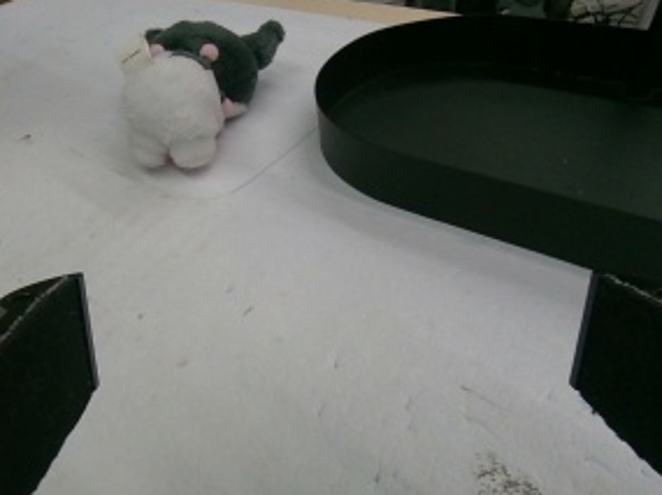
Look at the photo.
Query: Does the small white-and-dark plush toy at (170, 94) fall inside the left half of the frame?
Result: Yes.
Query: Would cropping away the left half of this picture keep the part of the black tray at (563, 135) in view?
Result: Yes.
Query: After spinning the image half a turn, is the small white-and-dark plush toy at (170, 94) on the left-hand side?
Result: No.
